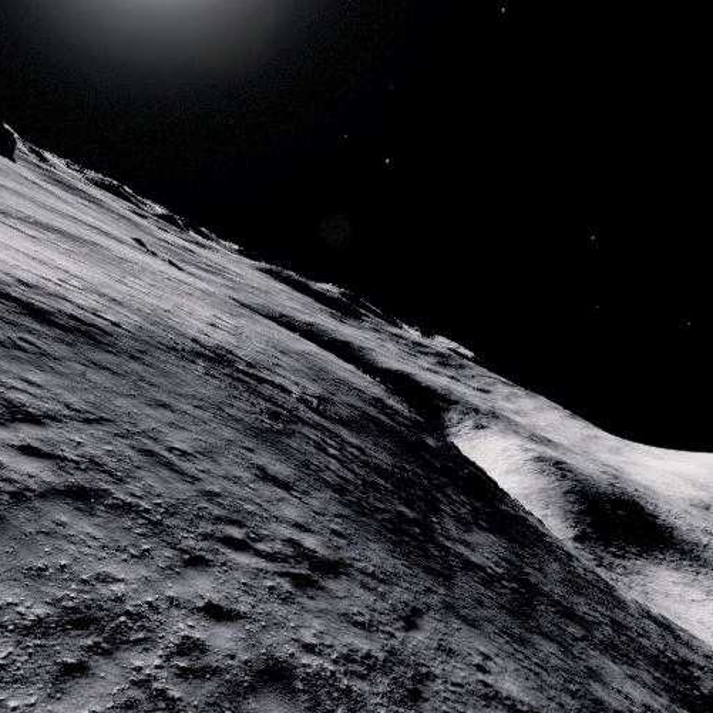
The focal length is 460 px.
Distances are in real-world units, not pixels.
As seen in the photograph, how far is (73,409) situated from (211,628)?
18.9ft

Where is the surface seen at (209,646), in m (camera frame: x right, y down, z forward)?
(-1.98, 3.95, 6.77)

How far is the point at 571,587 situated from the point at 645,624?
7553 millimetres

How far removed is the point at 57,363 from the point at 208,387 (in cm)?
519

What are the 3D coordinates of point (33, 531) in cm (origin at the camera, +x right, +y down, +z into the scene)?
(-438, 235, 674)

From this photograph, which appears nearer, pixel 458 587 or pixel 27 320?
pixel 27 320

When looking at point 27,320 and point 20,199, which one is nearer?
point 27,320

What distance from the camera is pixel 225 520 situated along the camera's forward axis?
9.79 meters

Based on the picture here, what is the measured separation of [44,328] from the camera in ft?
43.1

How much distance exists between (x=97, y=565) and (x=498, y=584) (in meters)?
14.4

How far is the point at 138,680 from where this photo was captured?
18.9 ft

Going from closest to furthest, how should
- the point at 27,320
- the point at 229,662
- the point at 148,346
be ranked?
the point at 229,662
the point at 27,320
the point at 148,346

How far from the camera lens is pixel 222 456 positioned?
40.2 feet

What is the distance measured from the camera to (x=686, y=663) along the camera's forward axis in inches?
957

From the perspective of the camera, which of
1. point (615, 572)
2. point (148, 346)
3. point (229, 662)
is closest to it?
point (229, 662)

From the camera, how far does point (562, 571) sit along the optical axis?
24.6 metres

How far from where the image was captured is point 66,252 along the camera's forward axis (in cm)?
2481

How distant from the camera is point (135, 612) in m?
6.56

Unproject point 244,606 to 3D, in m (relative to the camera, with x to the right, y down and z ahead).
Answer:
(-1.78, 4.00, 7.87)

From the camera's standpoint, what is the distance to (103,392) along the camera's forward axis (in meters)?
11.7

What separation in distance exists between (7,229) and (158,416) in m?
18.0

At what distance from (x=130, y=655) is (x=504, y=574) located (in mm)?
15897

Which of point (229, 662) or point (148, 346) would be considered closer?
point (229, 662)
